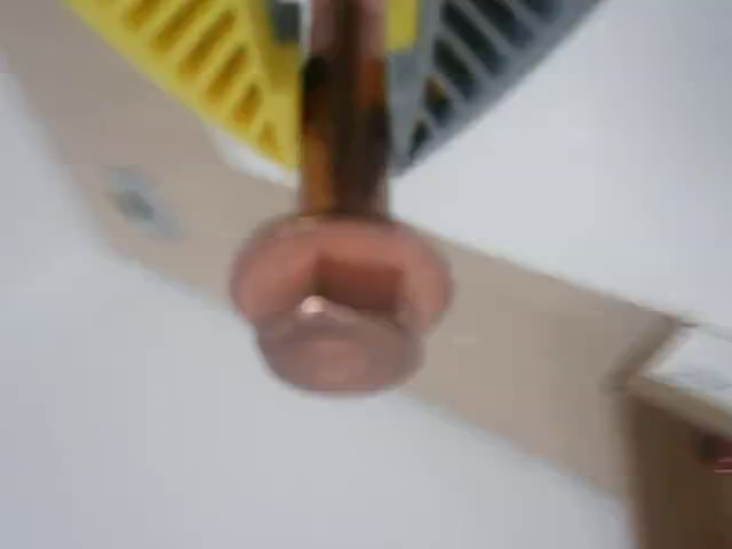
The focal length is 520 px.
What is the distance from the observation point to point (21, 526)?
250 mm

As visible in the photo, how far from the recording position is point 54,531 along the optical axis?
25.8 centimetres

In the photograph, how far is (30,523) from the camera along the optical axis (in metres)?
0.254
